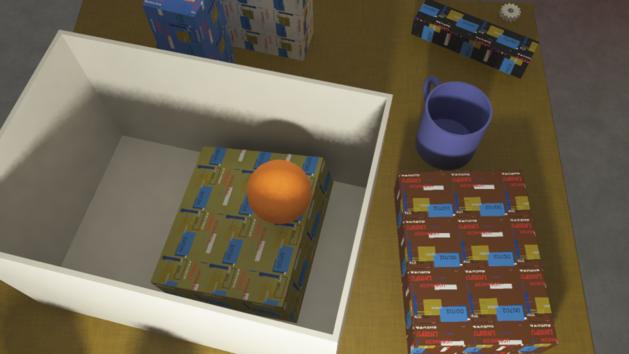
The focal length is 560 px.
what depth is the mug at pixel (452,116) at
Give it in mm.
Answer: 820 millimetres, roughly.
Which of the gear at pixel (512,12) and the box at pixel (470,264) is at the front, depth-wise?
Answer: The box, by the look of it.
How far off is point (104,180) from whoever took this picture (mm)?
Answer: It's about 789 millimetres away.
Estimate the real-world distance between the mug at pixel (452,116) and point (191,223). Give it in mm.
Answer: Close to 402 millimetres.
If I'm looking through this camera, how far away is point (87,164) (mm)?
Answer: Point (87,164) sits about 743 millimetres away.
